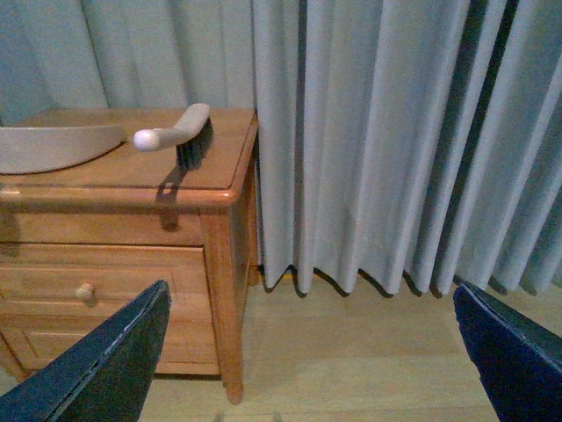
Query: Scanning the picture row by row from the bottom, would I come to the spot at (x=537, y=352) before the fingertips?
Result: yes
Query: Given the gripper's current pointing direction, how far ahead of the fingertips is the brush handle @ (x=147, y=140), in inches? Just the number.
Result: 10.8
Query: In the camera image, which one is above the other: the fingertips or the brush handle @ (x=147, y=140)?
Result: the brush handle @ (x=147, y=140)
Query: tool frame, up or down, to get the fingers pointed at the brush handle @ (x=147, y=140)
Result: down
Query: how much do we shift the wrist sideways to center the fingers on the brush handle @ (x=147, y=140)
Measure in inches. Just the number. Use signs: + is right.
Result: -5.8
